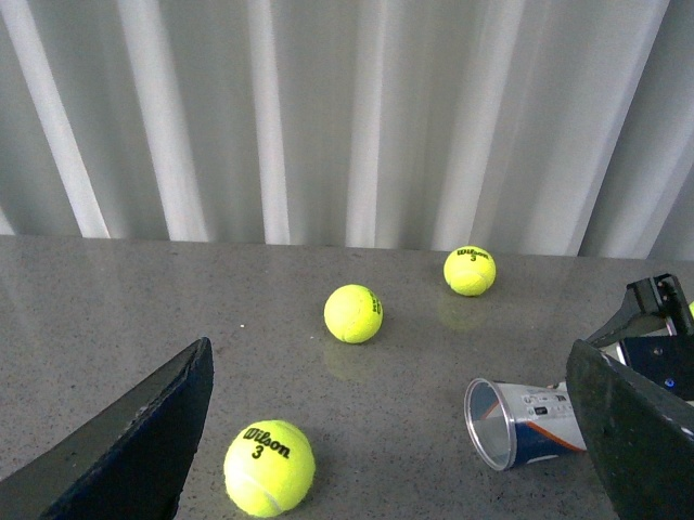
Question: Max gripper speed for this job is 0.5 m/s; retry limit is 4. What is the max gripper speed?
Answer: 0.5 m/s

Question: camera to the ball seen at (269,467) distance pls
Report lengths in inches. No need to be exact.
Answer: roughly 12 inches

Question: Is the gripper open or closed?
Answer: Open.

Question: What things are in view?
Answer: Tennis balls, a clear-ended can or tube, a black device, gripper fingers, a curtain and a dark tabletop.

Question: In this picture, how far from the camera is the spot at pixel (411,107)? Report lengths in inches. No need to be exact.
Answer: roughly 23 inches

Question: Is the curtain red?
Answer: No, it's grey.

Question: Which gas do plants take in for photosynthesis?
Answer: Carbon dioxide.

Question: Is the separation between the can seen at (521,424) and the camera under 5.5 inches? Yes or no?
Answer: no

